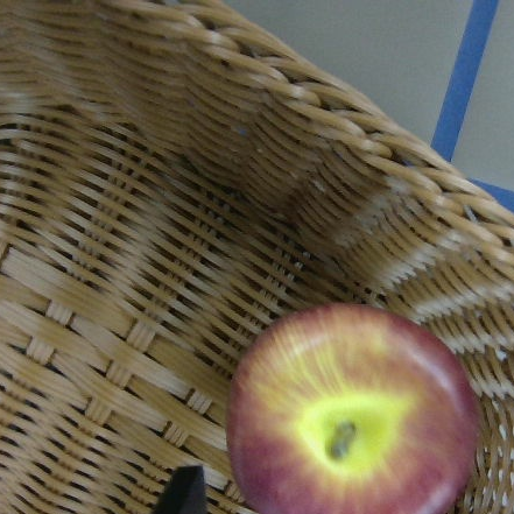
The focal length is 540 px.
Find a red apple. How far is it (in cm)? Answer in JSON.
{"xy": [353, 416], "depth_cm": 16.6}
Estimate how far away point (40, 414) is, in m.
0.214
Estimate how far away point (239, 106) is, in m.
0.169
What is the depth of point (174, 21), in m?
0.148
